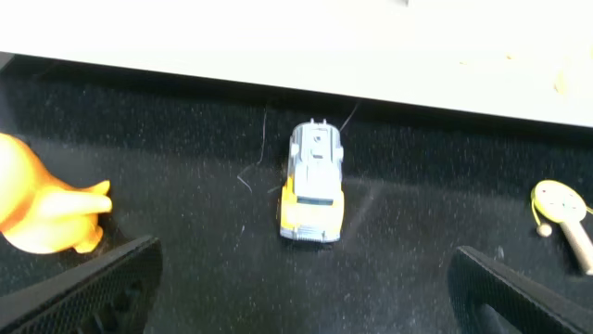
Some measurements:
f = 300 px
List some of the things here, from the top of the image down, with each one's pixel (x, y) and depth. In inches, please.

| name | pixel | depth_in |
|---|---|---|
| yellow toy car | [312, 195] | 9.9 |
| orange toy figure | [41, 213] | 8.3 |

